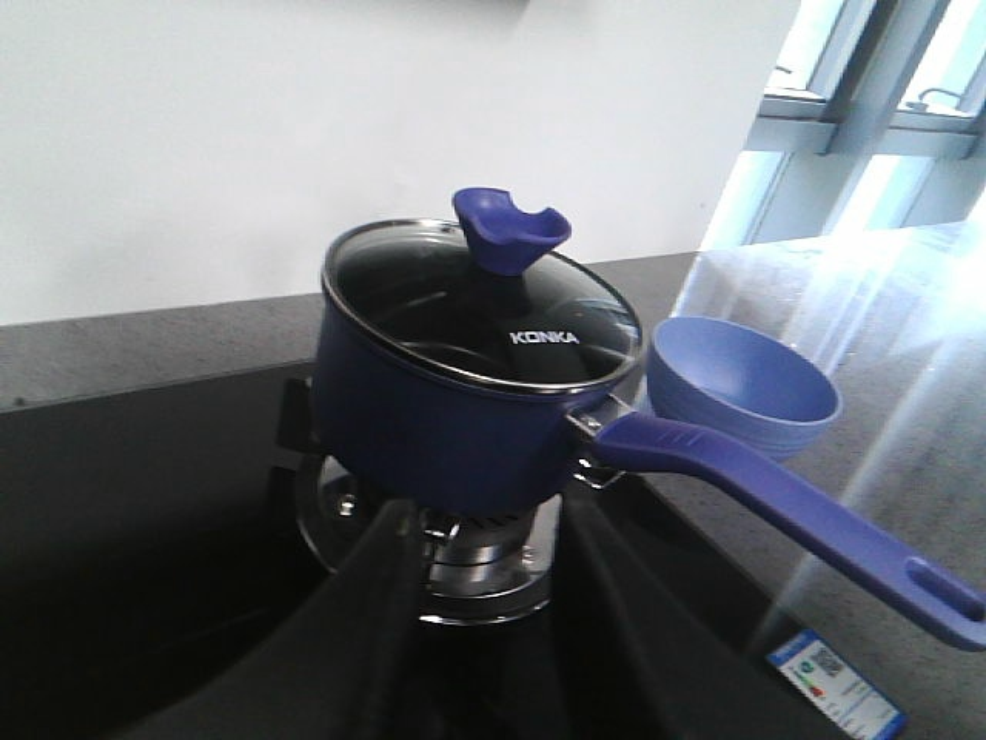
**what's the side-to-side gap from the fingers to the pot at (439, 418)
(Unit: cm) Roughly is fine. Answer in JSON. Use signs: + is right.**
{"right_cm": -2}

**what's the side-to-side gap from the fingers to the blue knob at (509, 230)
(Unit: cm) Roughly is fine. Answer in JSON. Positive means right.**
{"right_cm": 1}

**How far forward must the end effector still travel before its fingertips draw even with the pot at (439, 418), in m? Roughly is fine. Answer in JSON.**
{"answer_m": 0.20}

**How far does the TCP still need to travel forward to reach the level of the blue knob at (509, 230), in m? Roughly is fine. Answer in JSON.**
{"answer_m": 0.26}

